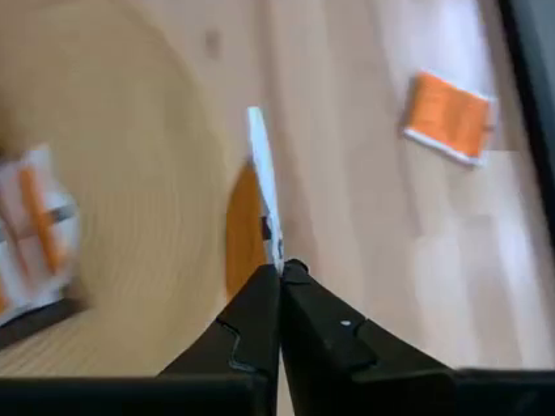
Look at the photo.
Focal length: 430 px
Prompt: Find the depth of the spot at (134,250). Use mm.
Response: That's 265mm.

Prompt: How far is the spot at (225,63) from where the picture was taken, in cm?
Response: Depth: 30.7cm.

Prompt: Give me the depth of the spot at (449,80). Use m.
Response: 0.373m or so.

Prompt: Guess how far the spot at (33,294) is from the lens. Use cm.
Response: About 18.1cm.

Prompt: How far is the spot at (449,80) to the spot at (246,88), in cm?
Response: Approximately 18.0cm.

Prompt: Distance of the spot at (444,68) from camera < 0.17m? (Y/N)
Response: N.

